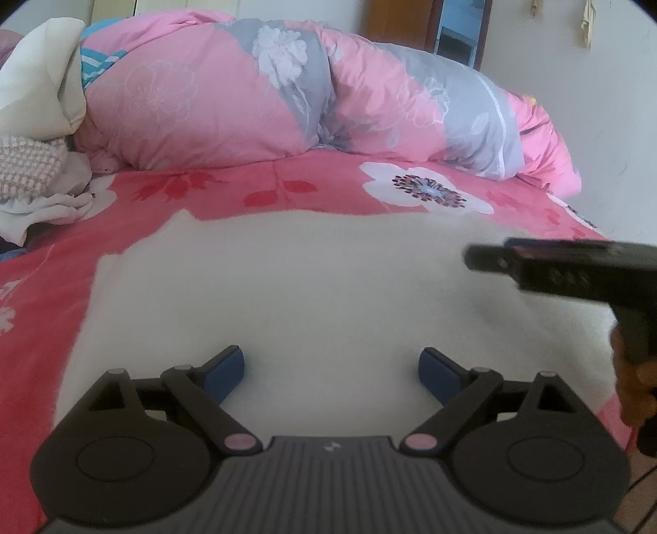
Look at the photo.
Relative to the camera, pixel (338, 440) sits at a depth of 6 cm.
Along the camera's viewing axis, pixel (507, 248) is 17 cm out.
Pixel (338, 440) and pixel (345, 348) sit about 10 cm from each other.
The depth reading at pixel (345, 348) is 16 cm.
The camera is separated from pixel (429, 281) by 22 cm.
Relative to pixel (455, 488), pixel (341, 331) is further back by 13 cm.
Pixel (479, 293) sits 22 cm from the camera.
